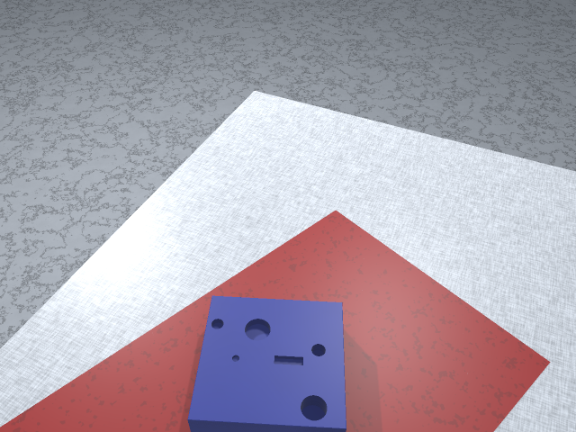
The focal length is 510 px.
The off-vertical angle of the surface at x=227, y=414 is 90 deg.
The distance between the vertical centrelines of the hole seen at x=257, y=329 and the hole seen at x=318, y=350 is 8.2 cm.
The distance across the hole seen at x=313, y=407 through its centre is 3.0 cm.
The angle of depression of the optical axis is 44 deg.
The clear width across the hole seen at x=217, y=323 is 1.6 cm.
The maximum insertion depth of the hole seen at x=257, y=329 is 1.2 cm.
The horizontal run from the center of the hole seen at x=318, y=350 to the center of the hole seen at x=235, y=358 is 10.2 cm.
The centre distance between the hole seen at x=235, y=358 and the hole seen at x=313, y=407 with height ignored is 11.2 cm.
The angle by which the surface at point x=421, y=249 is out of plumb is 90 deg.
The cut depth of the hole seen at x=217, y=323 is 0.9 cm.
